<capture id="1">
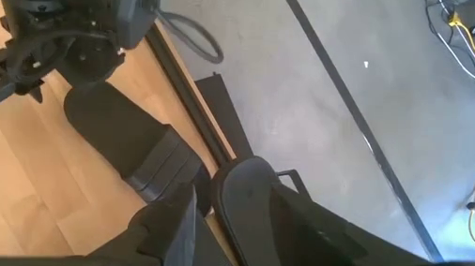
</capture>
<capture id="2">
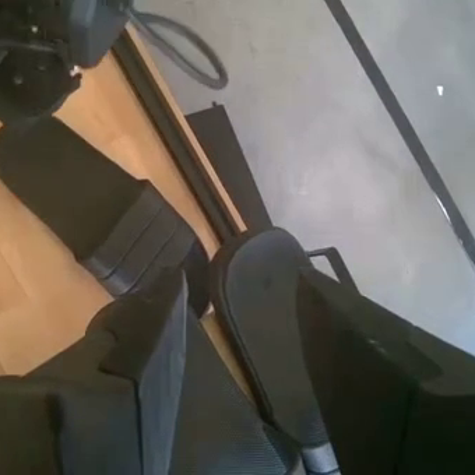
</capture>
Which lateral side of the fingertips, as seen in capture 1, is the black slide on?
left
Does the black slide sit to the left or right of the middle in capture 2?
left
